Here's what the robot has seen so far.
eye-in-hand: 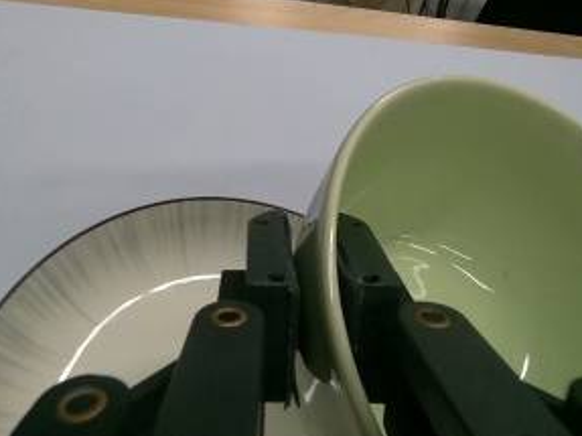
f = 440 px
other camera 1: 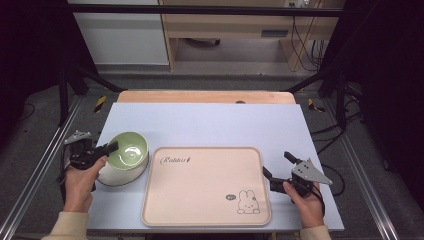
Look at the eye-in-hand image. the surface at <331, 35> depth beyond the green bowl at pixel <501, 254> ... 25cm
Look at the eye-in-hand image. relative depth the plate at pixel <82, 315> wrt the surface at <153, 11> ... -20cm
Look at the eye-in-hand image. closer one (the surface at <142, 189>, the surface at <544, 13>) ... The surface at <142, 189>
